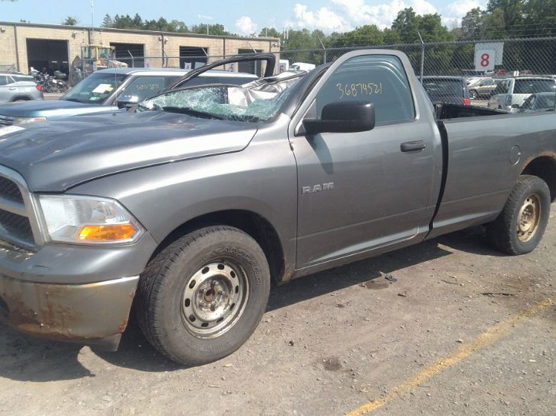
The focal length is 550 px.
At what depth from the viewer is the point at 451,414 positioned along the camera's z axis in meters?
2.96

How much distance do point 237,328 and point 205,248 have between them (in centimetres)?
64

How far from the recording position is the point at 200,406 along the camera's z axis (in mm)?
2939

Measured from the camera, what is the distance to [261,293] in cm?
346

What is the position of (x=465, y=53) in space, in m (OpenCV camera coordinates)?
(11.45, -9.46, 33.42)

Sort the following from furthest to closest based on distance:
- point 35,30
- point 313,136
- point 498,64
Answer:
point 35,30 → point 498,64 → point 313,136

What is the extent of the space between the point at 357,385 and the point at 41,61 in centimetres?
5786

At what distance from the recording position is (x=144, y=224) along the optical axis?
286 centimetres

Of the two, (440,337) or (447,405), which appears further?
(440,337)

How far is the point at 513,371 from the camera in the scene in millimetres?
3392

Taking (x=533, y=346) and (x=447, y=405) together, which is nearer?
(x=447, y=405)

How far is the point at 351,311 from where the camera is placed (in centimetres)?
416

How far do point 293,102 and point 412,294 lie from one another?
77.1 inches

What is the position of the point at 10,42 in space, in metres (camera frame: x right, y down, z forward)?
(-20.39, -12.60, 41.05)

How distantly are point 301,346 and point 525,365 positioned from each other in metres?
1.41

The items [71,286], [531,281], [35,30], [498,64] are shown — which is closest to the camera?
[71,286]

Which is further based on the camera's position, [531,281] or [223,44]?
[223,44]

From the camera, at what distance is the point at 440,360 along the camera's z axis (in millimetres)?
3500

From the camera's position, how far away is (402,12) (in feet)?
221

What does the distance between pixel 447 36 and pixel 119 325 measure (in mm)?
55254

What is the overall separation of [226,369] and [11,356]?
4.40ft

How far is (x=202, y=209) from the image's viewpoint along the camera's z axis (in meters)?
3.08

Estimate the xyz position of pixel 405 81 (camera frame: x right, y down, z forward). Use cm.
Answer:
(102, -101, 436)
